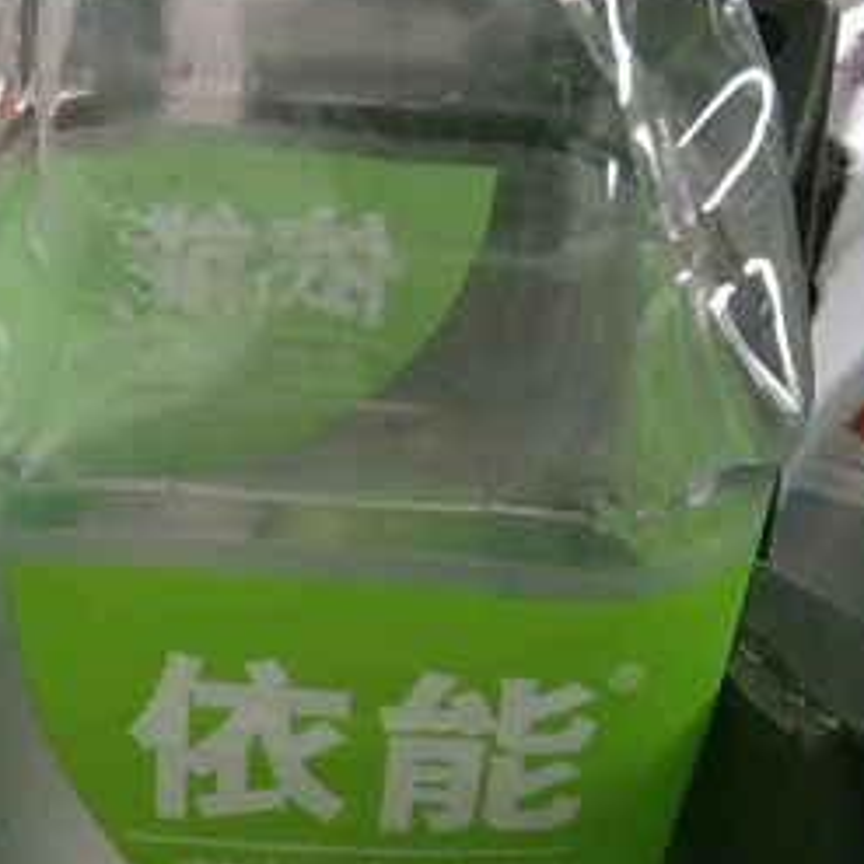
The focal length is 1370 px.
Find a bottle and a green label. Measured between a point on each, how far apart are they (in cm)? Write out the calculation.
Bottle: pixel (320, 306), depth ≈ 6.8 cm
Green label: pixel (397, 792), depth ≈ 7.6 cm
Offset across the image ≈ 2.7 cm
Depth offset = 7.6 - 6.8 = 0.8 cm
Distance = √(offset across the image² + depth offset²) = √(2.7² + 0.8²) = 2.8 cm
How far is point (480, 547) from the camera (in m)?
0.07
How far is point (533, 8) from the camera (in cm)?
7.2
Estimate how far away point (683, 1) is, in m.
0.08
